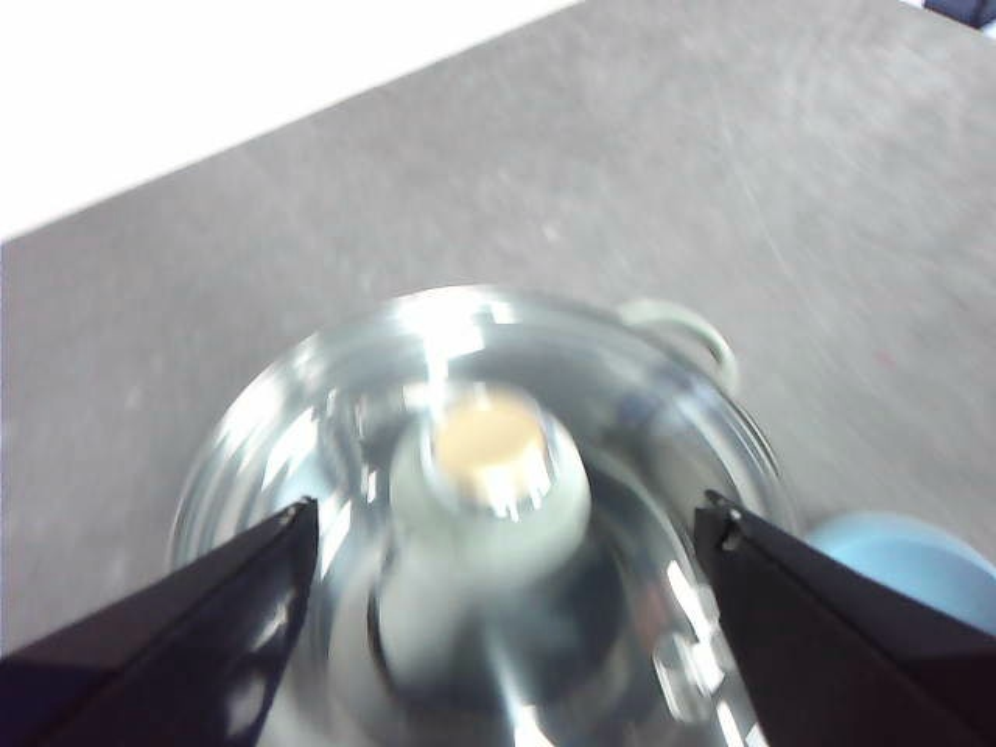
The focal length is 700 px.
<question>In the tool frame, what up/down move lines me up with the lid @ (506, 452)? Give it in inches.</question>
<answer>1.3 down</answer>
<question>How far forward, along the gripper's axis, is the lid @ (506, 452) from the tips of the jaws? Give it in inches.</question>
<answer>3.7</answer>
